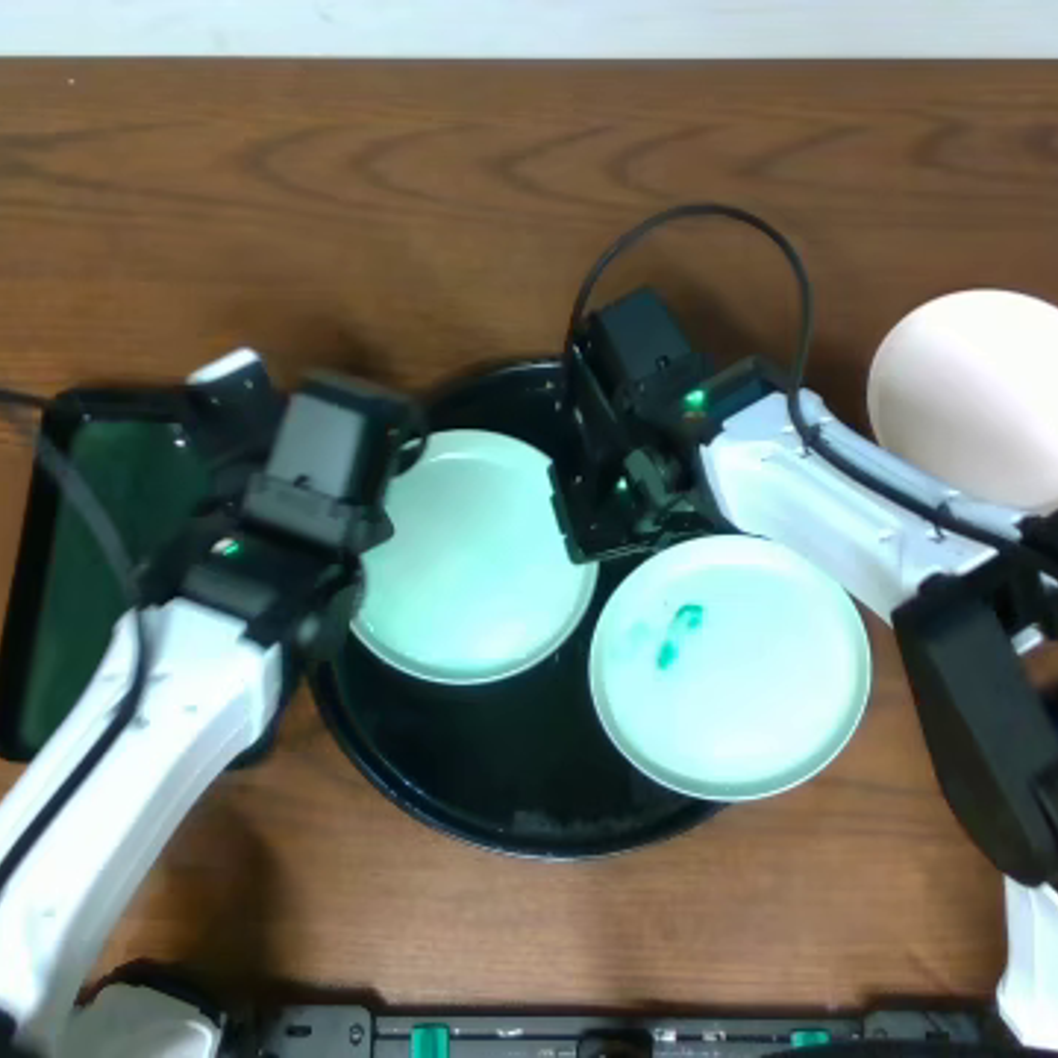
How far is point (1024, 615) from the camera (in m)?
0.532
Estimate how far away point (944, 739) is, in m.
0.525
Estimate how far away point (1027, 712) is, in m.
0.496
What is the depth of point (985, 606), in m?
0.496
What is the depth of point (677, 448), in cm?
68.9
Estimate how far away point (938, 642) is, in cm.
49.1
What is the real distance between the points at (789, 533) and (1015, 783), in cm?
17.6
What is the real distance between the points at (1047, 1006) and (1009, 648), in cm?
24.7
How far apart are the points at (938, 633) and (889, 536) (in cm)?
7.0
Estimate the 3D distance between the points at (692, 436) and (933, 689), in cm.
20.0
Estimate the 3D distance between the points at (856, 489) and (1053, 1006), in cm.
27.0
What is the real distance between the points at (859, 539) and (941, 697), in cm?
8.5
